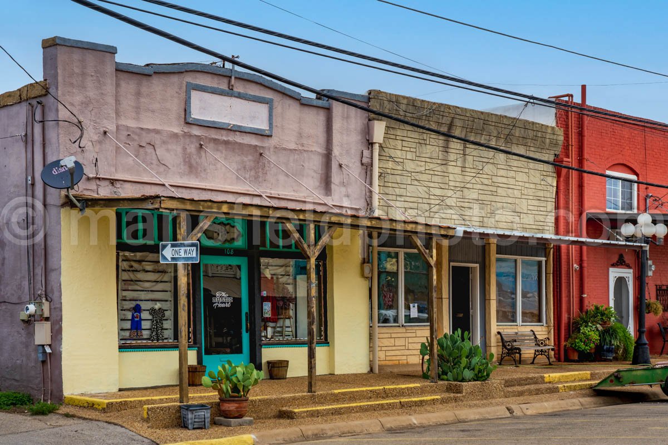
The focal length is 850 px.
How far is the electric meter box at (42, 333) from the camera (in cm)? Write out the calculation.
Endpoints: (42, 321), (42, 345)
True size ~ 36.3 cm
Apparent size = 345 - 321 = 24 px
Distance = focal length * true size / apparent size = 850 * 36.3 / 24 = 1285.6 cm
